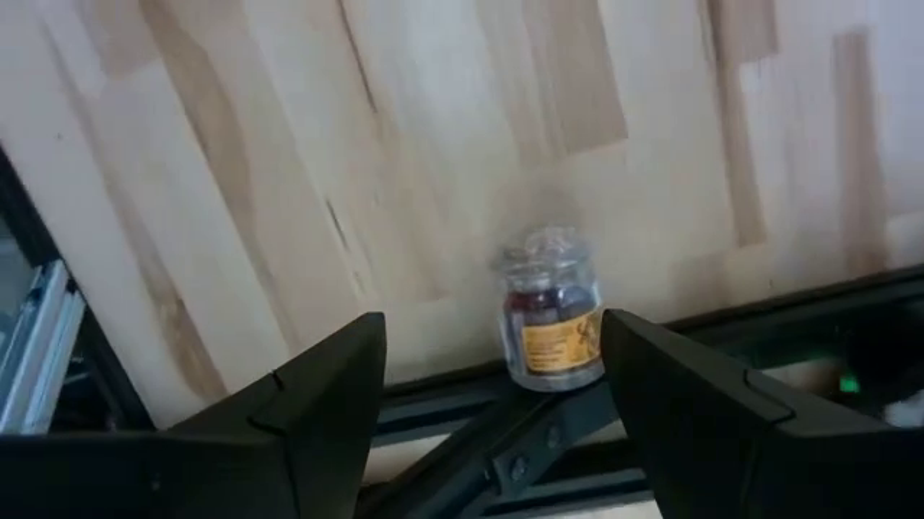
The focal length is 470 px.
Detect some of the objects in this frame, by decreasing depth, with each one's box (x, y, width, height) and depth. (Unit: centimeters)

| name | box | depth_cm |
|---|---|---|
| black metal frame | [0, 147, 154, 284] | 24.8 |
| silver metal rail | [0, 261, 85, 173] | 21.7 |
| glass jar | [497, 226, 106, 166] | 17.1 |
| black metal frame | [358, 268, 566, 250] | 16.1 |

